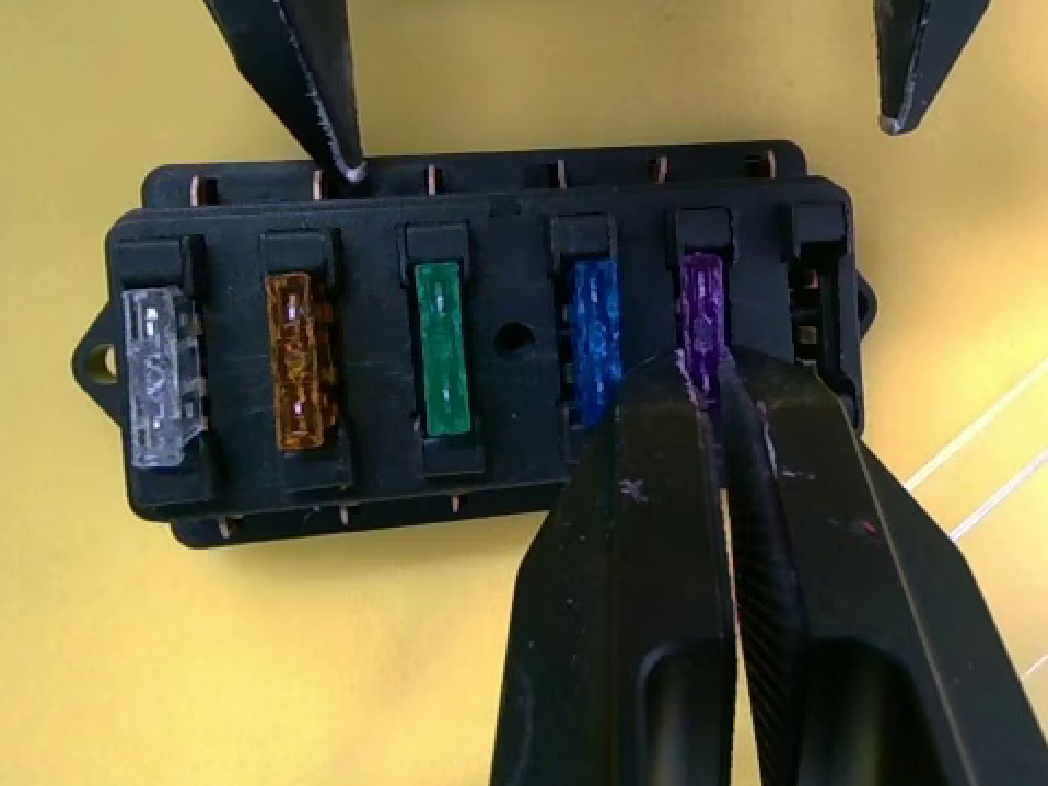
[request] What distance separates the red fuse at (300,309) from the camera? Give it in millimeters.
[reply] 96 mm
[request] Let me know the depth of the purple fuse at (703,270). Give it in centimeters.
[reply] 10 cm
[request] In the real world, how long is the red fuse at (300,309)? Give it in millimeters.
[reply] 20 mm
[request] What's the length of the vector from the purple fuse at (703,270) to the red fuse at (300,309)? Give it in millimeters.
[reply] 47 mm
